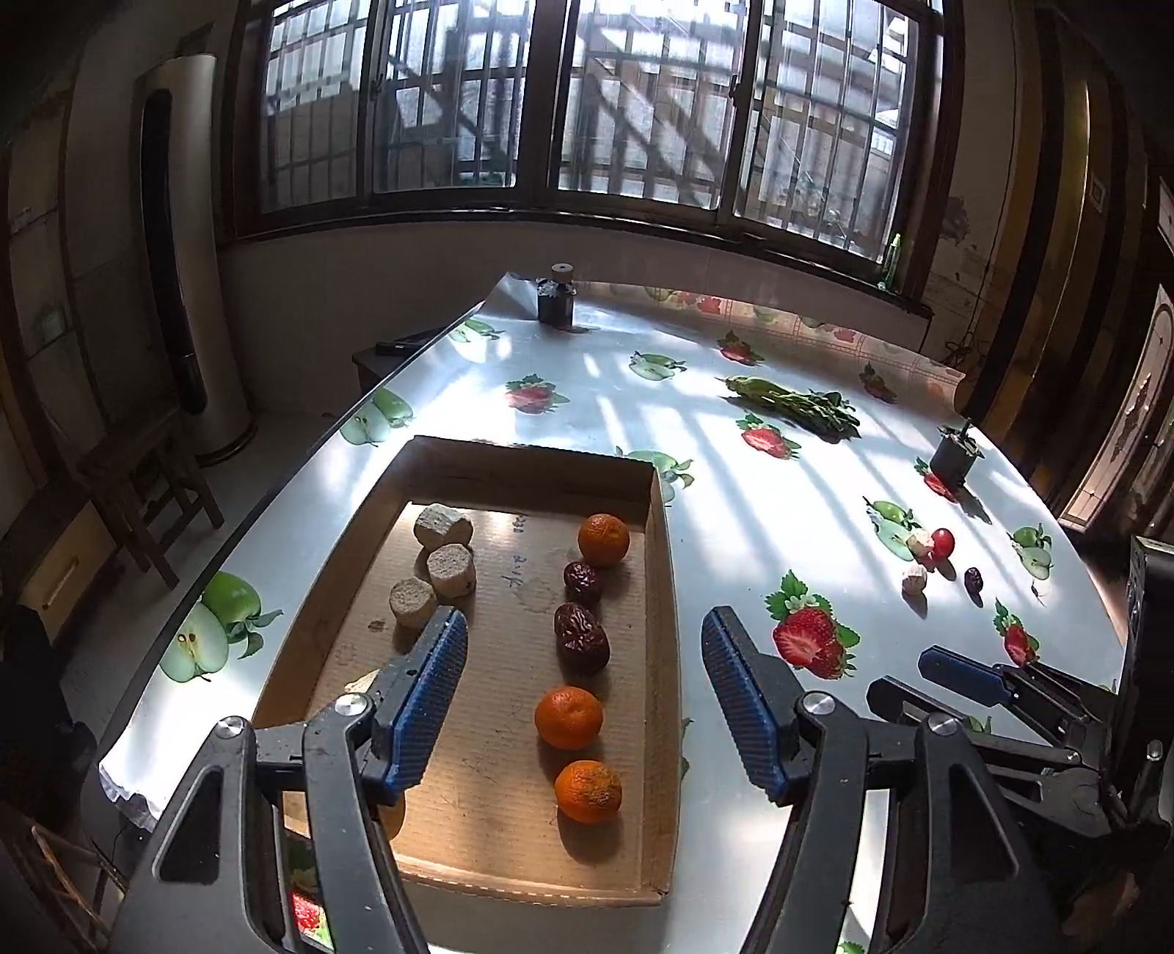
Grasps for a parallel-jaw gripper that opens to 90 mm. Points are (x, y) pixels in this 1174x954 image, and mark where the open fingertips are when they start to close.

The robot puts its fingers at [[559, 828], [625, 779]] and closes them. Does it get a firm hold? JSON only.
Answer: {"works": true}

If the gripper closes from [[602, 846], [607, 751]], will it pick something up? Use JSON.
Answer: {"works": true}

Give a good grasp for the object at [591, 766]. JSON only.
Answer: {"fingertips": [[533, 795], [637, 798]]}

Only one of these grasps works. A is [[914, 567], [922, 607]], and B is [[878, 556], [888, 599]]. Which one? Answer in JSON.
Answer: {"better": "A", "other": "misses"}

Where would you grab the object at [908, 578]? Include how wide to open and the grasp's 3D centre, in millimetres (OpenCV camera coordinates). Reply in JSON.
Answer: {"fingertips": [[903, 562], [914, 605]], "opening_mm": 50, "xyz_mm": [280, 77, 312]}

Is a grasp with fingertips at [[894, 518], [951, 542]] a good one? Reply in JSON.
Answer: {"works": false, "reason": "misses"}

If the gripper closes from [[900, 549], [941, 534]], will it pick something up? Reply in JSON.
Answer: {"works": true}

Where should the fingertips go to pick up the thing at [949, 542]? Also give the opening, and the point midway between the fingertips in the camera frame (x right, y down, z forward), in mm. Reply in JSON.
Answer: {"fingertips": [[910, 525], [952, 573]], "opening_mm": 71, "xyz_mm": [341, 53, 346]}

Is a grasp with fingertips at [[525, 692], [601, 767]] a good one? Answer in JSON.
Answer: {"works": false, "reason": "blocked"}

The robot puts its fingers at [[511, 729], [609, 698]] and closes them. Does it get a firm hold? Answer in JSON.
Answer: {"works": true}

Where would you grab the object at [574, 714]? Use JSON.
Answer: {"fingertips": [[515, 715], [617, 735]]}

